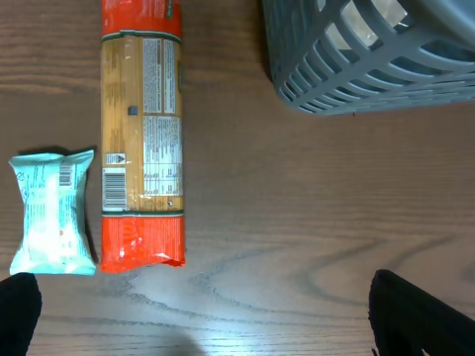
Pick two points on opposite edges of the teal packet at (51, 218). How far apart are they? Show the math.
Physical size ~ 12.2 cm
Opposite edges: (51, 154), (52, 273)
Size in the image = sqrt((52 - 51)**2 + (273 - 154)**2) = 119 px
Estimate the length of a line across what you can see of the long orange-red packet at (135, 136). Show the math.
Physical size ~ 8.0 cm
Opposite edges: (103, 136), (181, 136)
Size in the image = 181 - 103 = 78 px
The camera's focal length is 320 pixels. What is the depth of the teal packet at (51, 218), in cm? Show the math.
Distance = focal length * physical size / size in the image = 320 * 12.2 / 119 = 32.8 cm
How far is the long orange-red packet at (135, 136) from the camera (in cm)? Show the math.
Distance = focal length * physical size / size in the image = 320 * 8.0 / 78 = 32.8 cm
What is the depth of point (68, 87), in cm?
35.2
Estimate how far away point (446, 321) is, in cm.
6.4
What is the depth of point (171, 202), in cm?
32.4
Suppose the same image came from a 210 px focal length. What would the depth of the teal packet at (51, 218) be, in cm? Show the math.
Distance = focal length * physical size / size in the image = 210 * 12.2 / 119 = 21.5 cm
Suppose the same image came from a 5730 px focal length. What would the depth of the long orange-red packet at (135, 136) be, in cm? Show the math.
Distance = focal length * physical size / size in the image = 5730 * 8.0 / 78 = 587.7 cm
